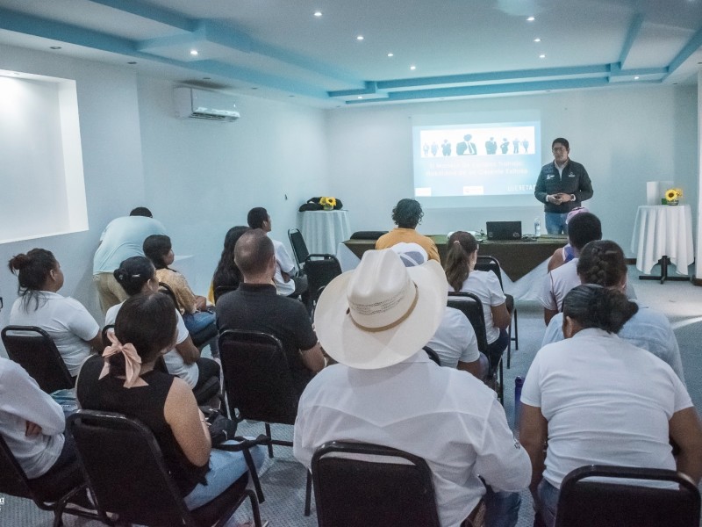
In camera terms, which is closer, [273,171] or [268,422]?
[268,422]

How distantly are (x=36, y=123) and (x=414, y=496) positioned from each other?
483cm

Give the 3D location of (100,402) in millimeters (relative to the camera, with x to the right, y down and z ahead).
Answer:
(-726, 403, 1729)

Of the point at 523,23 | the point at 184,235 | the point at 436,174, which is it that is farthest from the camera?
the point at 436,174

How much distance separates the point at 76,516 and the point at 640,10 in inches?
198

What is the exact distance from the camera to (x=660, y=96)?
8.62 meters

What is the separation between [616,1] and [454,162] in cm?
497

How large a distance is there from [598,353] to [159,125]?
18.6ft

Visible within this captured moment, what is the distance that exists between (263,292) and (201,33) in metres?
3.13

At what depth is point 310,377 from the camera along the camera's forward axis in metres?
2.75

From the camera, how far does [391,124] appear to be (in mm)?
9953

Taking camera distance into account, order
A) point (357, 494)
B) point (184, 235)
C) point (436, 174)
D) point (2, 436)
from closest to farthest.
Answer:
point (357, 494) < point (2, 436) < point (184, 235) < point (436, 174)

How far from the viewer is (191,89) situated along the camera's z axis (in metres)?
6.47

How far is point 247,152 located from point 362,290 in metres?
6.75

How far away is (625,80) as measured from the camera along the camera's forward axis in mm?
7957

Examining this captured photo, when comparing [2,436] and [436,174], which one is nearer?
[2,436]

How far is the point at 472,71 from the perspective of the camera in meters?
8.09

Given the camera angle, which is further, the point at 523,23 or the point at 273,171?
the point at 273,171

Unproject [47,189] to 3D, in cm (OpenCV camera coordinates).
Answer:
(-259, -63, 510)

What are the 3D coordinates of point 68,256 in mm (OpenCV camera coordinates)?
(-2349, -55, 4973)

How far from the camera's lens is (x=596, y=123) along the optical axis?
8906mm

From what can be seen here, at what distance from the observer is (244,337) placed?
254 centimetres

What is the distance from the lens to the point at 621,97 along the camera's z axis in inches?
345
